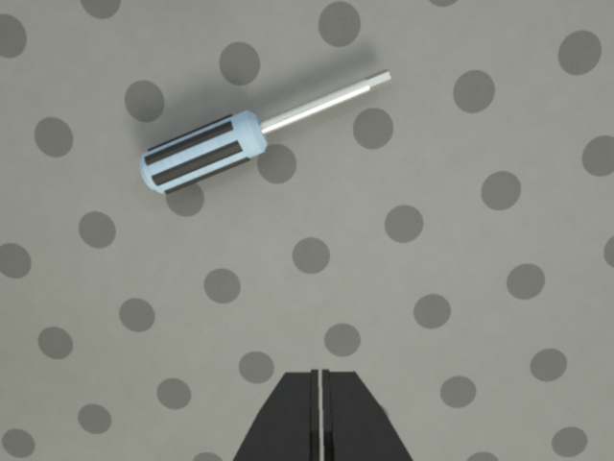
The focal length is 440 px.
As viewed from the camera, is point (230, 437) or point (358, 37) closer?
point (358, 37)

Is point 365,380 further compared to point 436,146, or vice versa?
point 365,380

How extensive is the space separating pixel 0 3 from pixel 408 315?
0.234 metres

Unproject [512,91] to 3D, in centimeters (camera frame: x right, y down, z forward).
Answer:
(9.1, -6.1, 19.4)

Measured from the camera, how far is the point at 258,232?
211 mm

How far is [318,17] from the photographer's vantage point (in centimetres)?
19.0

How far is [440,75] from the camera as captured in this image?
19.3 cm

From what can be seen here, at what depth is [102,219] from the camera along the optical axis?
21.2 cm

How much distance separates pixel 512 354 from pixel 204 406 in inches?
6.32

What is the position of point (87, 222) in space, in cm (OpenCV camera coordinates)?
(-10.6, -0.4, 21.2)

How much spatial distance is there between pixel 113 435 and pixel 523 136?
25.6 centimetres

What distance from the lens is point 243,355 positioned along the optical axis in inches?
8.85

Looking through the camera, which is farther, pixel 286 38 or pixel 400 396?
pixel 400 396

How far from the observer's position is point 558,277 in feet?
0.692

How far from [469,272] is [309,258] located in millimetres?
78

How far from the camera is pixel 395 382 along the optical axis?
0.740 ft

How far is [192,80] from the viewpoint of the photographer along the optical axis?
197 millimetres

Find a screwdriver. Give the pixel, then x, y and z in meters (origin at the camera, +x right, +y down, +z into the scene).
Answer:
[234, 139], at (-0.030, -0.038, 0.182)
